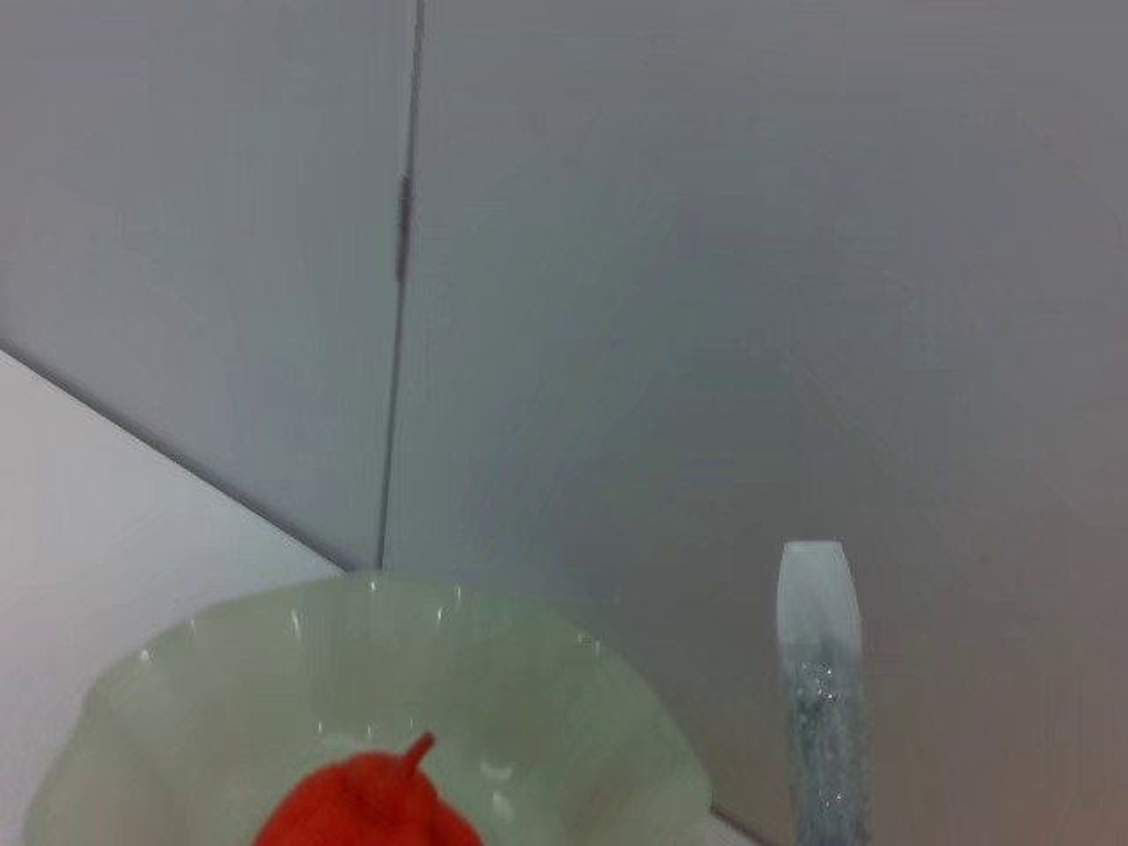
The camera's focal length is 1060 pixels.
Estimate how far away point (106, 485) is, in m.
0.608
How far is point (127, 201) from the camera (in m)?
0.612
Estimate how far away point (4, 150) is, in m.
0.680
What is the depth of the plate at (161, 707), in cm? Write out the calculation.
Physical span ~ 20.8 cm
Opposite edges: (81, 709), (663, 709)
Span in pixels = 663 - 81 = 582 px
Distance from the camera = focal length * physical span / span in pixels = 1060 * 20.8 / 582 = 37.9 cm
